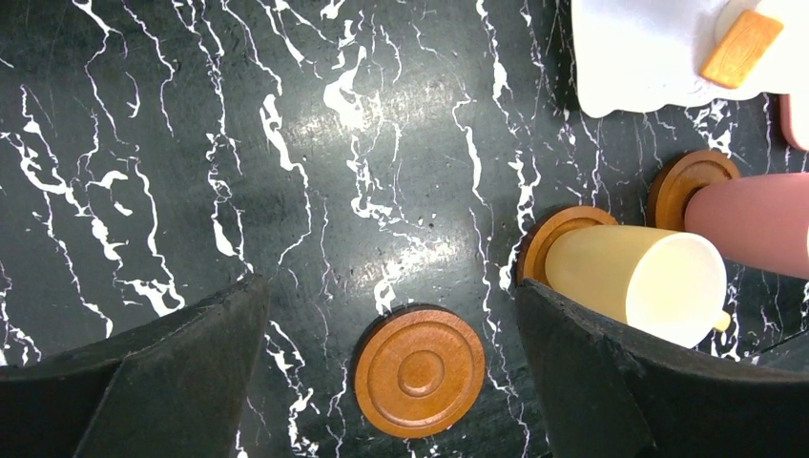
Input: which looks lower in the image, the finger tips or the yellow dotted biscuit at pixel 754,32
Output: the finger tips
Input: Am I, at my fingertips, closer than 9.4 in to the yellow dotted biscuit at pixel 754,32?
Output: no
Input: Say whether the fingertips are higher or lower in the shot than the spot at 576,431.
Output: higher
